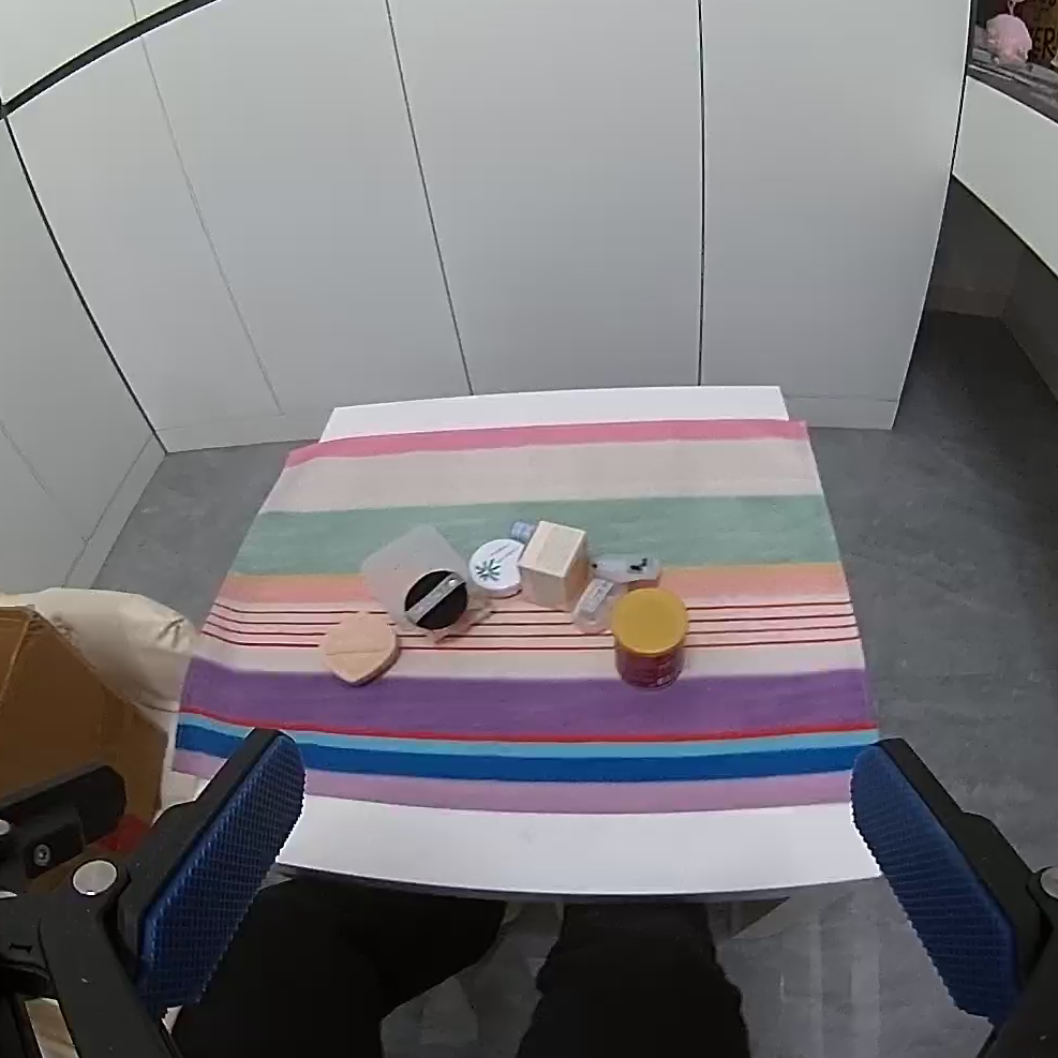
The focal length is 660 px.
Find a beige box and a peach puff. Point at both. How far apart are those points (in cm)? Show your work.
Beige box: at (555, 563), depth ≈ 53.0 cm
Peach puff: at (359, 652), depth ≈ 53.5 cm
Offset across the image ≈ 18.3 cm
Depth offset = 53.5 - 53.0 = 0.5 cm
Distance = √(offset across the image² + depth offset²) = √(18.3² + 0.5²) = 18.3 cm
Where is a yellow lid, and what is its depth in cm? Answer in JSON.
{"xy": [649, 638], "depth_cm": 46.8}
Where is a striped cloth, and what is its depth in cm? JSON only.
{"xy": [529, 721], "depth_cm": 49.7}
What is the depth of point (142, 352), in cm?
126.6
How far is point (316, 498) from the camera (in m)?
0.677
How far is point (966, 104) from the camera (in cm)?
73.2
